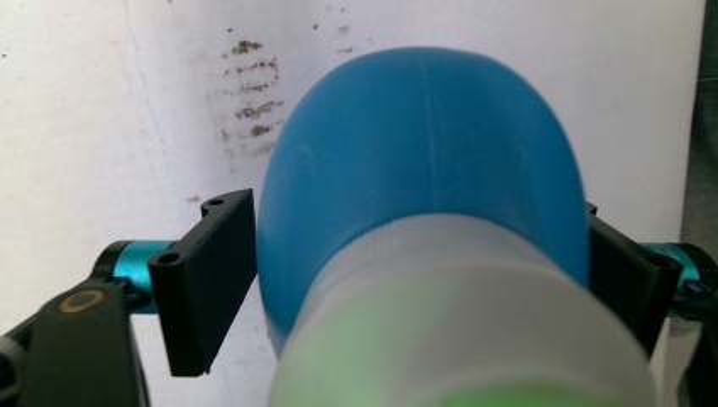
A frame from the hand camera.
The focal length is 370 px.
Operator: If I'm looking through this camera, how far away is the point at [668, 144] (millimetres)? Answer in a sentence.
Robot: It's 202 mm away.
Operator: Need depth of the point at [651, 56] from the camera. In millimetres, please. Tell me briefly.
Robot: Depth: 191 mm.
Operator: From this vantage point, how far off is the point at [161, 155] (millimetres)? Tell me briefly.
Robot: Estimated at 217 mm.
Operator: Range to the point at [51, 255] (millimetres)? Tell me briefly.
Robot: About 239 mm from the camera.
